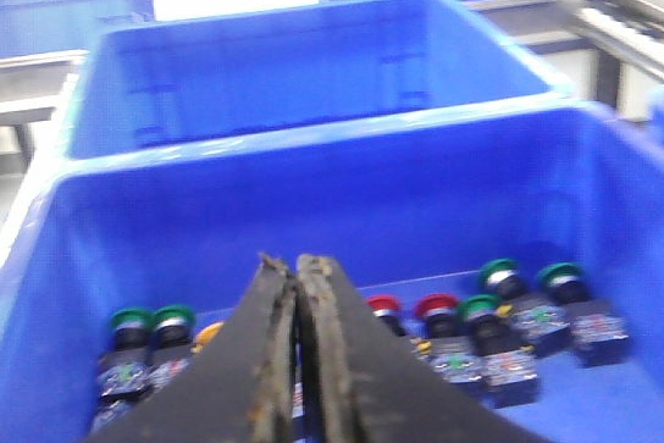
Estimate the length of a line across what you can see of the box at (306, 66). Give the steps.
Real size ≈ 42.5 cm
Edges: (71, 97), (510, 40)
Size in the image = √((510 − 71)² + (97 − 40)²) = 443 px
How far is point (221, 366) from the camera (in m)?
0.081
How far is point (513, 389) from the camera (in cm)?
42.0
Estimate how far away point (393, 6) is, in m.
0.746
